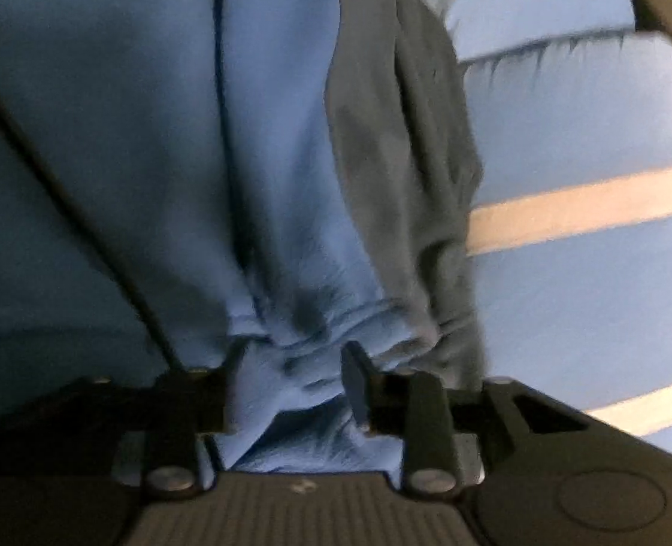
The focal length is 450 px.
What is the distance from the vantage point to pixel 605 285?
0.391 metres

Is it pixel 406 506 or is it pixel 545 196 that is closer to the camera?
pixel 406 506

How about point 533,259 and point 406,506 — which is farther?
point 533,259

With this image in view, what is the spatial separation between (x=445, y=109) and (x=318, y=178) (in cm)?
24.3

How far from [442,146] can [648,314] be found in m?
0.277

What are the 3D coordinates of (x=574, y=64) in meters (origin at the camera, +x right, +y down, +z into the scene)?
(0.260, -0.217, 0.391)

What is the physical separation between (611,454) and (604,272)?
1.318 ft

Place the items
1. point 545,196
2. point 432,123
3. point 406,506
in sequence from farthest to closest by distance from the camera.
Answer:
point 545,196 → point 432,123 → point 406,506

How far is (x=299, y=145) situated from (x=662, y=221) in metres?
0.401

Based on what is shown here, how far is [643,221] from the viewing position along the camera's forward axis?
0.376m

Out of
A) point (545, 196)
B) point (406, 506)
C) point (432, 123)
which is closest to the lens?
point (406, 506)

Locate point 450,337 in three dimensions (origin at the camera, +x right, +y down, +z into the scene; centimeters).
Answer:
(9.3, 5.3, 35.1)

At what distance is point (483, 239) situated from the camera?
0.439 m

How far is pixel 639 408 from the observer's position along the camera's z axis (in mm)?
379

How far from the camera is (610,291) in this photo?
389 millimetres

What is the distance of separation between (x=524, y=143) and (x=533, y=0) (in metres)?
0.173

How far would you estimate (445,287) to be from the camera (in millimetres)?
358

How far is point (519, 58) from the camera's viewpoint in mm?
413

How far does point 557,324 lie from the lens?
41.0 cm

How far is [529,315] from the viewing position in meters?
0.422

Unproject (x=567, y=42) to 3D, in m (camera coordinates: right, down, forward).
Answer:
(0.262, -0.248, 0.397)

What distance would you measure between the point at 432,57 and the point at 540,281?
24.1 centimetres

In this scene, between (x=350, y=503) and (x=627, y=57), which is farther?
(x=627, y=57)
